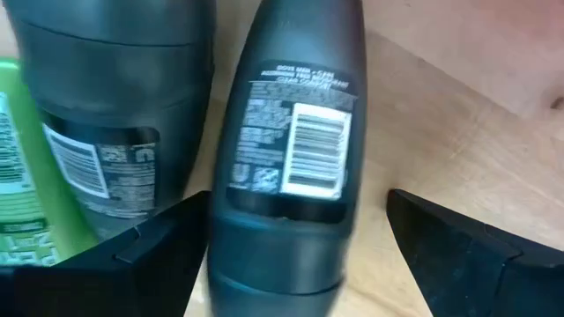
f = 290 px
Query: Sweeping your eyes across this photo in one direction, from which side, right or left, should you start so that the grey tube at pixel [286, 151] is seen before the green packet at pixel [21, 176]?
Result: right
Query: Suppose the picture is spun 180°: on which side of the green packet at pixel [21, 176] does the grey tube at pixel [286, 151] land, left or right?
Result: left
